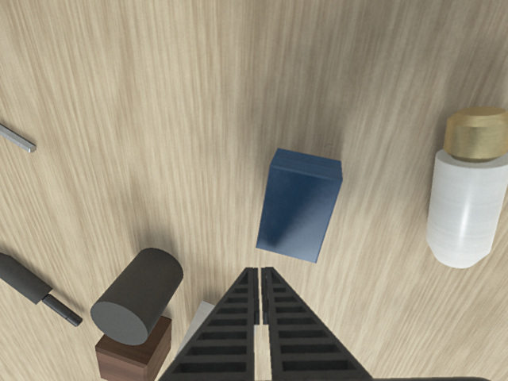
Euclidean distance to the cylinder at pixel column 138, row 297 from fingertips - 0.06 meters
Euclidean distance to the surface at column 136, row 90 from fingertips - 0.09 meters
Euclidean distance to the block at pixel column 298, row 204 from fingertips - 0.03 meters
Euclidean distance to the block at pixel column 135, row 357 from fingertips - 0.10 meters
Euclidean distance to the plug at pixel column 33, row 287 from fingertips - 0.17 meters
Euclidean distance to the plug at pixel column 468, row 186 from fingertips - 0.07 meters
